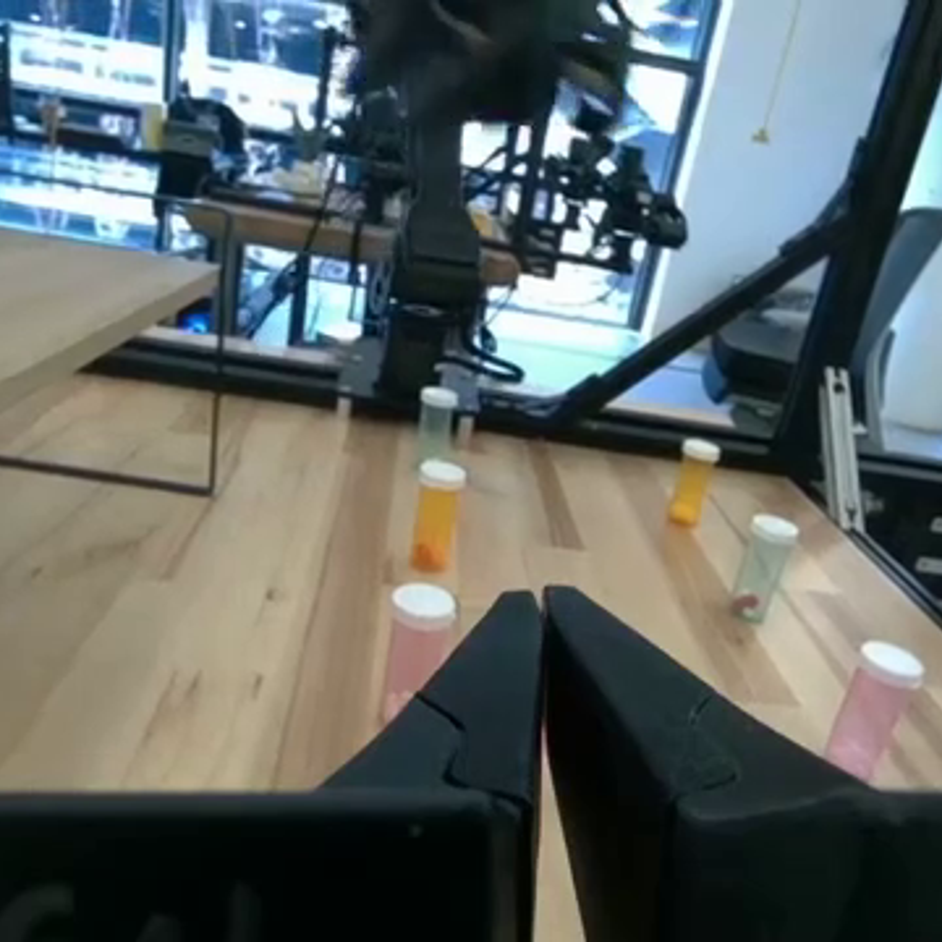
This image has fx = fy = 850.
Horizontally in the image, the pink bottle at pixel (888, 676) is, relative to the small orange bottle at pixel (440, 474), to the right.
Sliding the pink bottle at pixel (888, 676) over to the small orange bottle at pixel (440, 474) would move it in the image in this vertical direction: up.
